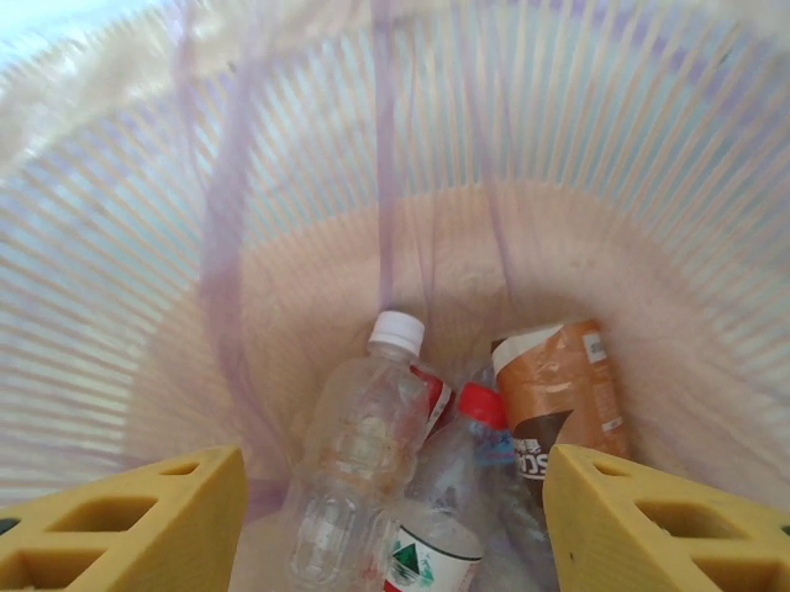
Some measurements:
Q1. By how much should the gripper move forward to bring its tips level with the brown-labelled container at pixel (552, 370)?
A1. 0.13 m ahead.

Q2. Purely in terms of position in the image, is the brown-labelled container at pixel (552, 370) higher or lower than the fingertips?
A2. The brown-labelled container at pixel (552, 370) is higher in the image.

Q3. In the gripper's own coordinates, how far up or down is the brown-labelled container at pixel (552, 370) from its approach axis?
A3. Move 0.07 m down.

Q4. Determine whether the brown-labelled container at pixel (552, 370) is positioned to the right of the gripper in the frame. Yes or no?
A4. Yes

